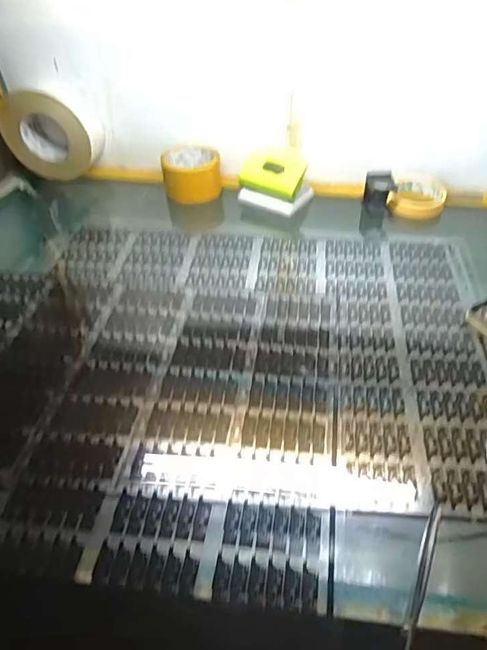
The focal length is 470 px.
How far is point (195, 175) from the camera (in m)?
0.716
